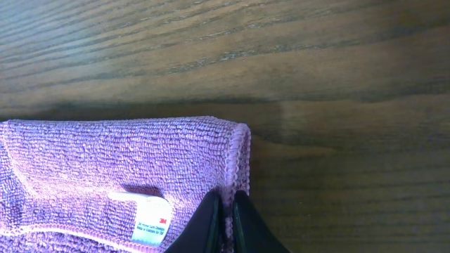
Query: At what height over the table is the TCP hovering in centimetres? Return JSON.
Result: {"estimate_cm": 1.6}
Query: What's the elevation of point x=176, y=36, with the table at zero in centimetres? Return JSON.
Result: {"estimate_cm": 0.0}
